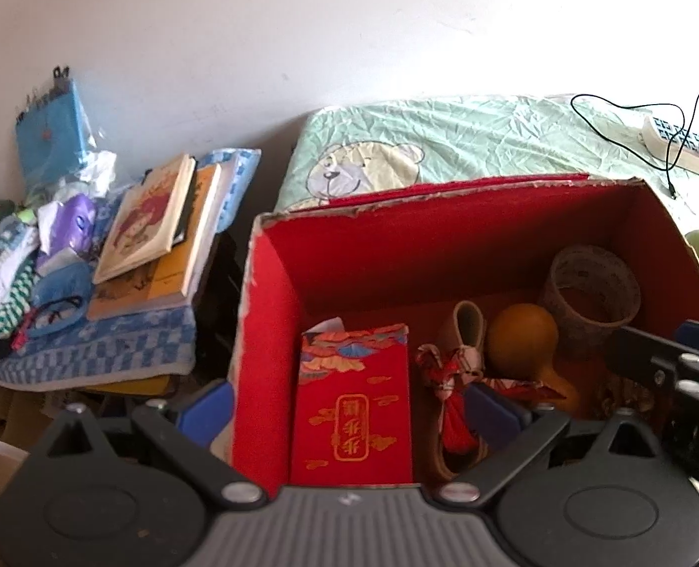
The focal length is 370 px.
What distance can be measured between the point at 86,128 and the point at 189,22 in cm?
28.1

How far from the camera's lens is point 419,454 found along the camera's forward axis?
237 millimetres

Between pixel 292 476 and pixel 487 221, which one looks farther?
pixel 487 221

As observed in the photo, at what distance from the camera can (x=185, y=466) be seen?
0.064 meters

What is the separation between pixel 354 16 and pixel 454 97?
0.693 ft

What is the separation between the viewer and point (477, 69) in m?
0.504

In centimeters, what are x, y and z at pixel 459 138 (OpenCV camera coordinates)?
(15.3, -20.3, 47.4)

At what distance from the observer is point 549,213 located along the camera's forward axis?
23.8cm

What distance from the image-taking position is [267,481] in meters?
0.184

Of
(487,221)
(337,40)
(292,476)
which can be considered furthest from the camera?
(337,40)

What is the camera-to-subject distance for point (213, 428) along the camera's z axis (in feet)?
0.380

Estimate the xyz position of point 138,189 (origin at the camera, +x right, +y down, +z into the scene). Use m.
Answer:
(-0.339, -0.154, 0.515)

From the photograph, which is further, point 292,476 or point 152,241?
point 152,241

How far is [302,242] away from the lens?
25.8cm

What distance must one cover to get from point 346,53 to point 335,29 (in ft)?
0.145

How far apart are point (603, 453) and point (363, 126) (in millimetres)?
542

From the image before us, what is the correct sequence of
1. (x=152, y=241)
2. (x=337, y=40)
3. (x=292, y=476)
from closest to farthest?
(x=292, y=476) < (x=152, y=241) < (x=337, y=40)

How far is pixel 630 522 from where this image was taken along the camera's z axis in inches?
1.55

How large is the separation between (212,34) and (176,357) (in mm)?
494

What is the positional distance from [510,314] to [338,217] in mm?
140

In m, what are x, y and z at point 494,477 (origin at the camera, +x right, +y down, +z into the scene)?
(0.029, 0.038, 0.062)

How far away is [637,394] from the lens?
0.663ft

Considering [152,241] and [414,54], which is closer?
[152,241]
